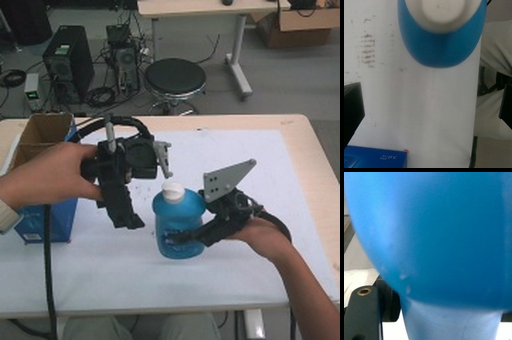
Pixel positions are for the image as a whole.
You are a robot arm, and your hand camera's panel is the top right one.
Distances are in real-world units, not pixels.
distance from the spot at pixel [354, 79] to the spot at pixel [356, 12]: 15 cm
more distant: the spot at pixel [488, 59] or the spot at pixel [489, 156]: The spot at pixel [489, 156]
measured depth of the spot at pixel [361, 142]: 35 cm
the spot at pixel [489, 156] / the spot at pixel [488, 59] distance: 75 cm
